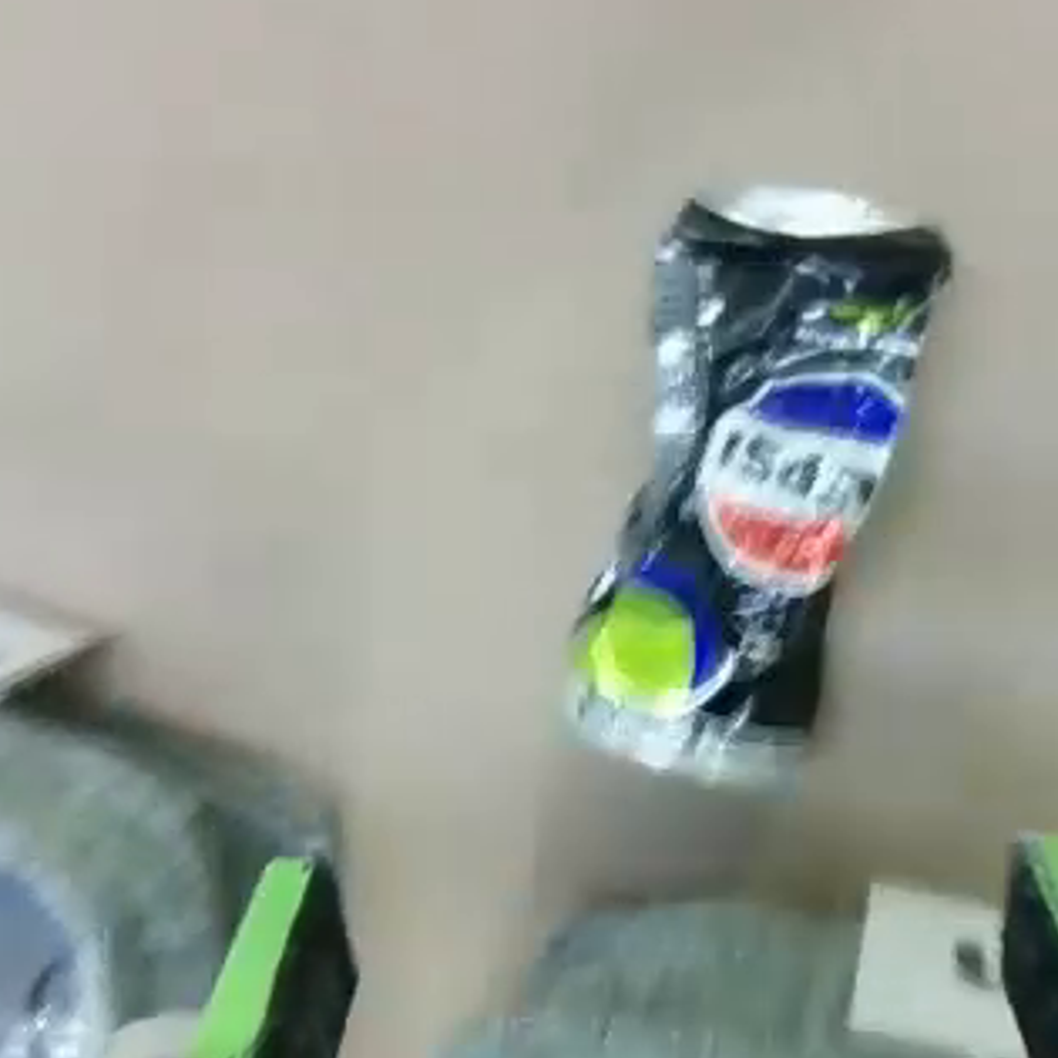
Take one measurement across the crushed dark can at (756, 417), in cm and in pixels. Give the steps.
Physical span ~ 13.0 cm
Opposite edges: (653, 767), (823, 194)
Span in the image = sqrt((823 - 653)**2 + (767 - 194)**2) = 598 px
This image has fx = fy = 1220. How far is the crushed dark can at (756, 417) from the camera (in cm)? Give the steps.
Distance from the camera = focal length * physical span / span in the image = 1220 * 13.0 / 598 = 26.5 cm
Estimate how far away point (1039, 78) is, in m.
0.29
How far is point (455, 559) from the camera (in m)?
0.32
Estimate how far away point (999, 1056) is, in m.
0.21
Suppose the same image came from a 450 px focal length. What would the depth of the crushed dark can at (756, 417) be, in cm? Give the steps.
Distance from the camera = focal length * physical span / span in the image = 450 * 13.0 / 598 = 9.8 cm
